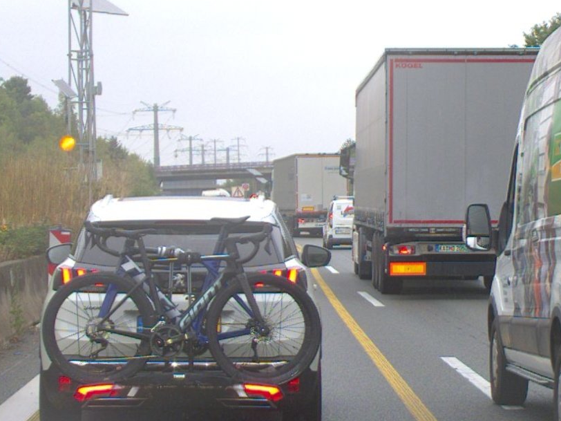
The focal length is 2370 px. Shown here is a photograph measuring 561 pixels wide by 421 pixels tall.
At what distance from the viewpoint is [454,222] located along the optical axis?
37219 millimetres

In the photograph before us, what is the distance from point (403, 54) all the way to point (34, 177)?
19.9 ft

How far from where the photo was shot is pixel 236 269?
1410 centimetres

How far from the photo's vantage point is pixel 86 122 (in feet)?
169

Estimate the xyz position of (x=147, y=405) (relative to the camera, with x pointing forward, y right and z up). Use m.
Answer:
(13.86, -0.78, -1.13)

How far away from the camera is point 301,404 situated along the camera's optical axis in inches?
543

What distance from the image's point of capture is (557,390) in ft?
57.1

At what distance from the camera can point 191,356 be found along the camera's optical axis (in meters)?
13.8

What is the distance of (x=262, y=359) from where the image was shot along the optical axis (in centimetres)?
1441

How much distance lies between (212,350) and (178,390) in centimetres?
40

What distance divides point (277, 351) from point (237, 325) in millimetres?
292

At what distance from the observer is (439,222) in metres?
37.2

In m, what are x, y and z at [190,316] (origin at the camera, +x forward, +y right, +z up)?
(14.06, -0.54, -0.63)

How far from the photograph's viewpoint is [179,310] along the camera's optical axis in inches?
547

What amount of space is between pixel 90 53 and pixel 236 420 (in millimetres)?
41679

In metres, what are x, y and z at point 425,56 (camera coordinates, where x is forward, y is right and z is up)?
(37.20, 2.27, 2.40)
